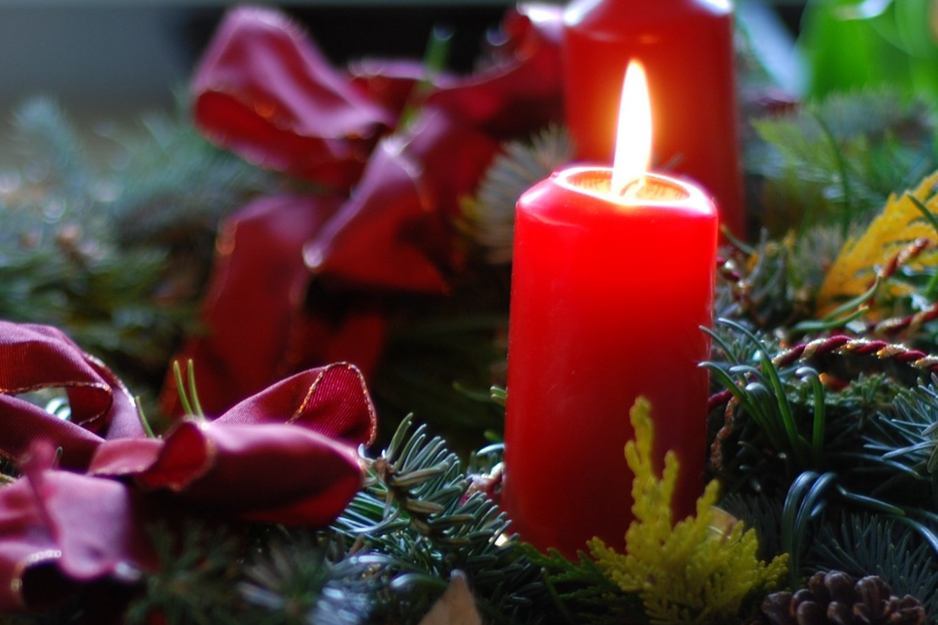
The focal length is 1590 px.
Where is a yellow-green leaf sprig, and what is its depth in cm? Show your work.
Pixel: (686, 548)
Opposite edges: (630, 411), (728, 614)
Span in the image = √((728 − 630)² + (614 − 411)²) = 225 px
True span ≈ 5.3 cm
Depth = focal length × true span / span in the image = 1590 × 5.3 / 225 = 37.5 cm
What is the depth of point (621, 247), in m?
0.38
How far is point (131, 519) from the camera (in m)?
0.36
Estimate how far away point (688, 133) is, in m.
0.51
